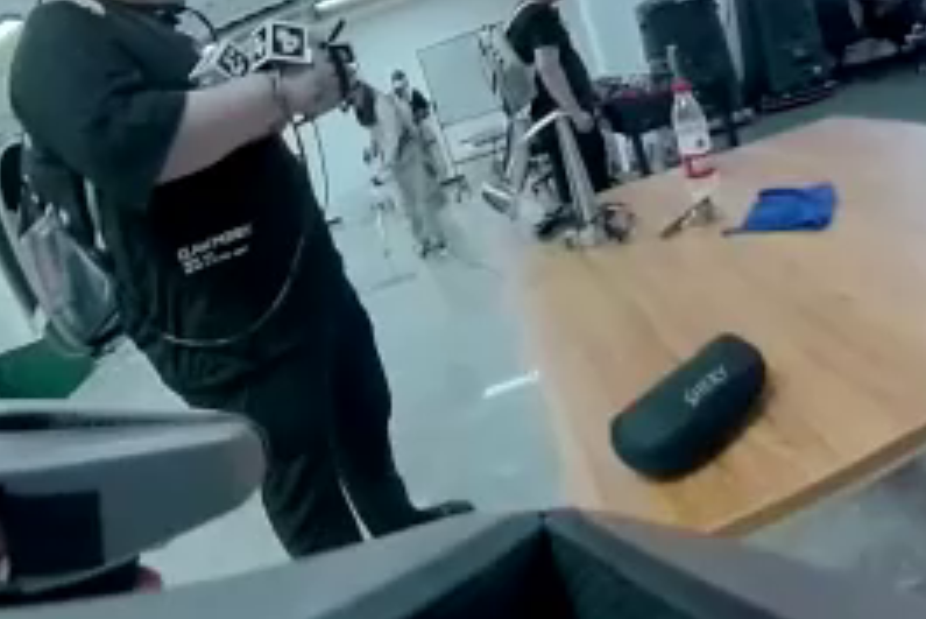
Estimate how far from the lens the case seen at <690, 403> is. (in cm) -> Roughly 40.7 centimetres.
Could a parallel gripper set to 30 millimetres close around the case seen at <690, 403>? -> no
